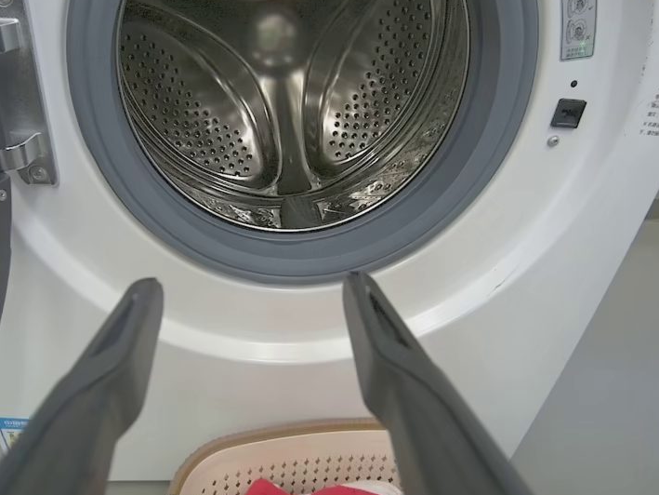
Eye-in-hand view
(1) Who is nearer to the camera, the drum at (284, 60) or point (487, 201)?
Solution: point (487, 201)
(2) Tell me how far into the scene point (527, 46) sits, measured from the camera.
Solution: 0.309 m
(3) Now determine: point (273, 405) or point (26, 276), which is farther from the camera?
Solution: point (273, 405)
